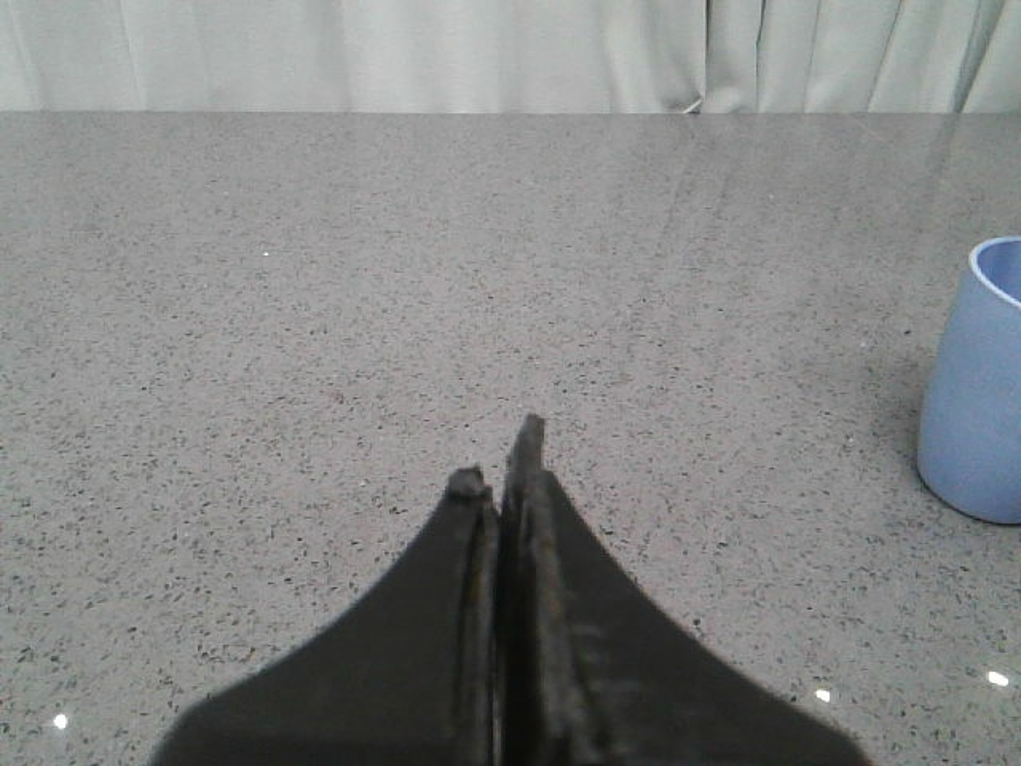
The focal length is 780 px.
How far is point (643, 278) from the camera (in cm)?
50.5
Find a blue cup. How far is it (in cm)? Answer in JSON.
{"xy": [969, 434], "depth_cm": 32.2}
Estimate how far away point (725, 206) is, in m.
0.600
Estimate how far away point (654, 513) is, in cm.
33.6
